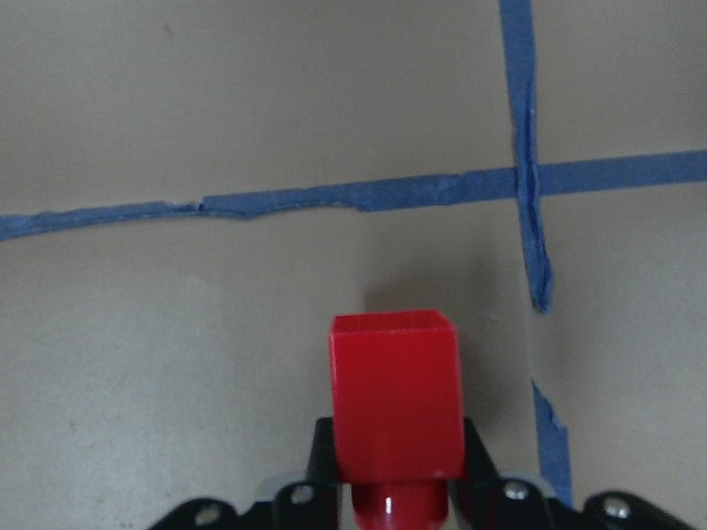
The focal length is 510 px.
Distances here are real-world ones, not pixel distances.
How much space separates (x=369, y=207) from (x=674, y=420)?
0.123m

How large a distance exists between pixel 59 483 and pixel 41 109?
126mm

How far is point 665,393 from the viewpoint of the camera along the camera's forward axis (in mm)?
169

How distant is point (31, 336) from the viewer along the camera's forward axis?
0.172 meters

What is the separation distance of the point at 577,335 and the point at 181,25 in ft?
0.536

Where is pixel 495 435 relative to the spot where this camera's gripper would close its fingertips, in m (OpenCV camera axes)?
(0.035, -0.001, 0.010)

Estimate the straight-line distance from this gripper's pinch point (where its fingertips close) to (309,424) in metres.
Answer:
0.030

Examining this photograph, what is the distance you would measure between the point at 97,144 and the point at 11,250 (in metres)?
0.046

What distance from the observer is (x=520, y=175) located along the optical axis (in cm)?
16.6

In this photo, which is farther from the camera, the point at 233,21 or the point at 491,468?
the point at 233,21

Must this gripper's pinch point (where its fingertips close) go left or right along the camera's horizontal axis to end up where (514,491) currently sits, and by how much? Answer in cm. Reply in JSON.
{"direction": "right", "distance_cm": 2.3}

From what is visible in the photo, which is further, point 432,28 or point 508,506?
point 432,28

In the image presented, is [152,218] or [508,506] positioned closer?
[508,506]

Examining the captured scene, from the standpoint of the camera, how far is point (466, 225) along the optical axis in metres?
0.167

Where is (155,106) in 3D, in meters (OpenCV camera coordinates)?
(-0.065, -0.052, 0.167)

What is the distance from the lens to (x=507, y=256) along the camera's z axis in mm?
168

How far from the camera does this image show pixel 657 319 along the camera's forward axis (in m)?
0.168

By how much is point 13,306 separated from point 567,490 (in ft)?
0.641

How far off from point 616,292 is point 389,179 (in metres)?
0.083

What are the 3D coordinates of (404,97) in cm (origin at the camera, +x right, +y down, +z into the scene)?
(1.6, -5.4, 16.5)

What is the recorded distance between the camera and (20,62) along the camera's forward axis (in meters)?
0.168

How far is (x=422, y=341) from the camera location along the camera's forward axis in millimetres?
123

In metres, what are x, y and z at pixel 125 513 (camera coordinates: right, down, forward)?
(-0.079, 0.085, 0.175)

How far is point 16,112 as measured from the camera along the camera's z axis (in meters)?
0.169
